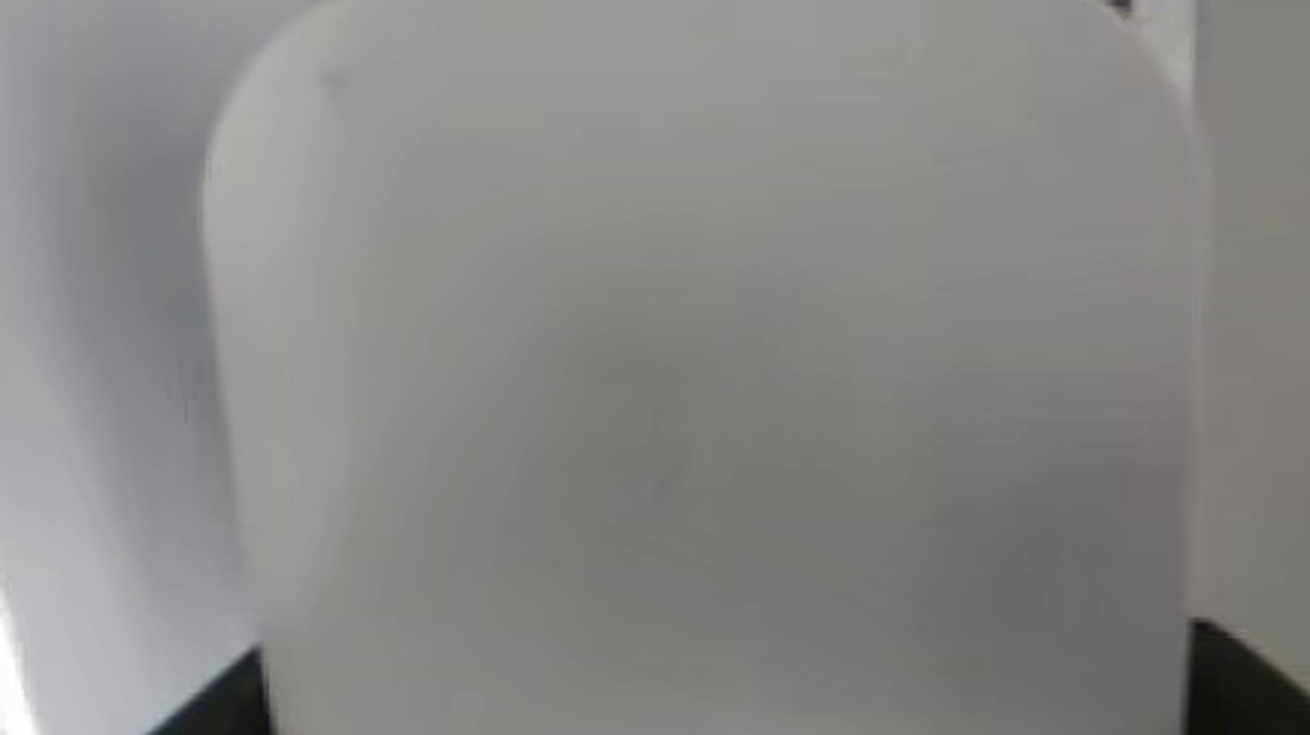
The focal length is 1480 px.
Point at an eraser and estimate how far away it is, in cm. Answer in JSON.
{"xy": [712, 352], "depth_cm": 8.9}
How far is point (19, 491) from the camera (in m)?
0.144
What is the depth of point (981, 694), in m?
0.097
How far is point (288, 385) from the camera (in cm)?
9.0
